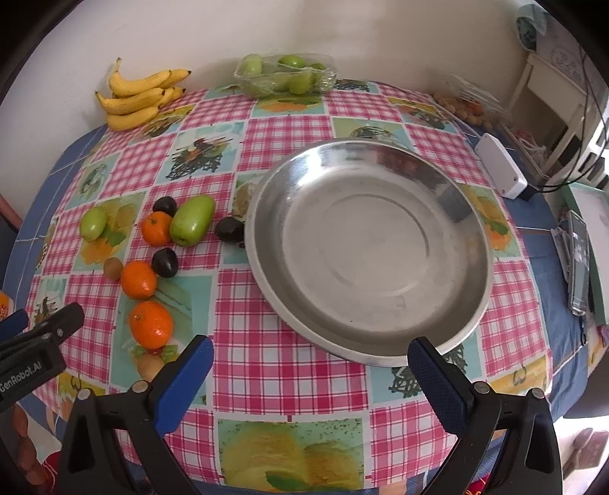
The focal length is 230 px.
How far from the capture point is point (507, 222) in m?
0.233

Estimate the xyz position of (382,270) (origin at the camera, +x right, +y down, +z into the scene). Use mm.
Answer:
(66, 1, 202)

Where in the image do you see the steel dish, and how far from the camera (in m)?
(472, 305), 0.162 m

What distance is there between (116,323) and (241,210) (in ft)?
0.587

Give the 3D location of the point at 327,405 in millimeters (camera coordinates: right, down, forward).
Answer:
(14, 103, 154)

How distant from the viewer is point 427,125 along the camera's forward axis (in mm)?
308

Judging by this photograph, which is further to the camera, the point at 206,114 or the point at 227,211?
the point at 206,114

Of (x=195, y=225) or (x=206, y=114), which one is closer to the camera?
(x=195, y=225)

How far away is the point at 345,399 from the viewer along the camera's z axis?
0.511 feet

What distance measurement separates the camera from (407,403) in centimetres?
15.2

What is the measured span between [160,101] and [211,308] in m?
0.455

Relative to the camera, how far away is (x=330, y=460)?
0.434ft

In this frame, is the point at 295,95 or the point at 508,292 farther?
the point at 295,95

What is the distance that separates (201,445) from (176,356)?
7.9 centimetres

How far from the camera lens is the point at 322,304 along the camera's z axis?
18.7 centimetres

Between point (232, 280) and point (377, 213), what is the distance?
15.5cm

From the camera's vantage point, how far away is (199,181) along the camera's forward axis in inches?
9.60

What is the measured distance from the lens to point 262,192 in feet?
0.637
